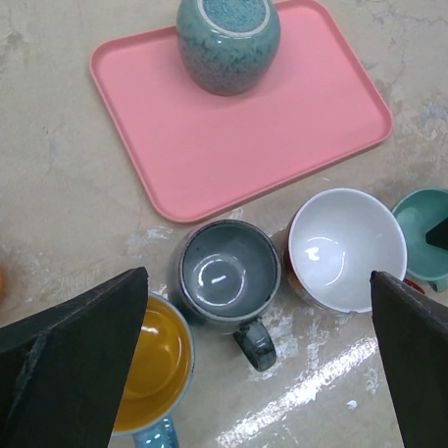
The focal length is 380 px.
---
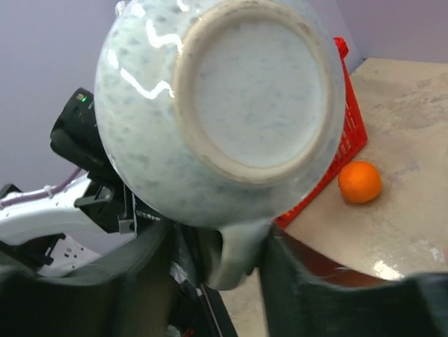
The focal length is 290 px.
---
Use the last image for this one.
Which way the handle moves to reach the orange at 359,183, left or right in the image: right.
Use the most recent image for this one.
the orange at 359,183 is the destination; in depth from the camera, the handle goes farther
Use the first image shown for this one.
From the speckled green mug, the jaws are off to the right as seen in the photo.
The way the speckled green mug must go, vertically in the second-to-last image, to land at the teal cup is down.
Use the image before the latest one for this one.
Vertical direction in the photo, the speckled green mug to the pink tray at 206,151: down.
